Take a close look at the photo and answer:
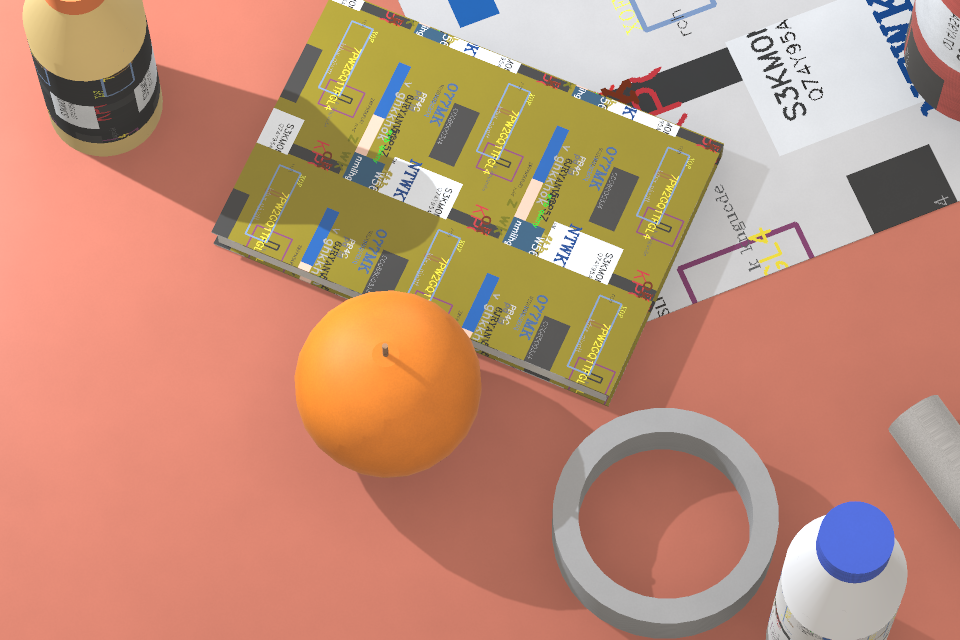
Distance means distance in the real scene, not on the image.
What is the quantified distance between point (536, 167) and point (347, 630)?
22.9 cm

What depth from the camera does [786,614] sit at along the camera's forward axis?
145.4cm

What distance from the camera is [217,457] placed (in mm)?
1563

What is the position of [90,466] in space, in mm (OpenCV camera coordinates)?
(-173, 65, 1562)

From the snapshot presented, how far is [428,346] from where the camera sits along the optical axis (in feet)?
4.938

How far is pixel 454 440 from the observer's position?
4.987 ft

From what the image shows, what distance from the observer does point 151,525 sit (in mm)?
1552

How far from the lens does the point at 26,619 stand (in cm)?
153.7

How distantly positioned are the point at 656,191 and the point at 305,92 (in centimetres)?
16.7

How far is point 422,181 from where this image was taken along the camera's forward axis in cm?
159.4

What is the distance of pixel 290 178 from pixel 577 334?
15.0 cm

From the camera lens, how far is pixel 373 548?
1548 mm

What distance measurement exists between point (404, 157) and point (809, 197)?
0.608 feet

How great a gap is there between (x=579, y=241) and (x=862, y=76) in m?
0.159

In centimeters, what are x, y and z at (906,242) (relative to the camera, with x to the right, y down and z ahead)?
(19.3, -3.5, 159.9)

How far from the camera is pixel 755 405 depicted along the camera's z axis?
1571mm

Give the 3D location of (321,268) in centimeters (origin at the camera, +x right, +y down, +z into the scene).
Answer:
(-7.1, -2.3, 157.9)

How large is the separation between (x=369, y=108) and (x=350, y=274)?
0.082 metres
